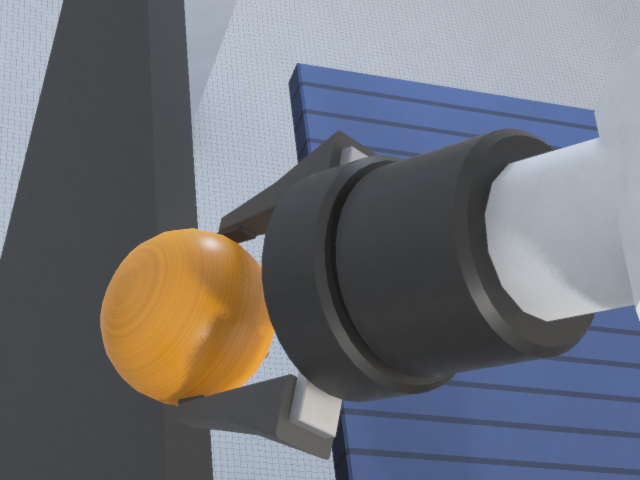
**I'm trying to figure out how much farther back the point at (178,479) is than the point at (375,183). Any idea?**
4.8 inches

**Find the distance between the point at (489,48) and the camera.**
99.1 inches

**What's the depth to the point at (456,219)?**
17.1 inches

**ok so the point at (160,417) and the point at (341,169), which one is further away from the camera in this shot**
the point at (160,417)

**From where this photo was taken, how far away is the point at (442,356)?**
18.1 inches

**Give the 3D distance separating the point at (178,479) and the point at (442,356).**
6.9 inches

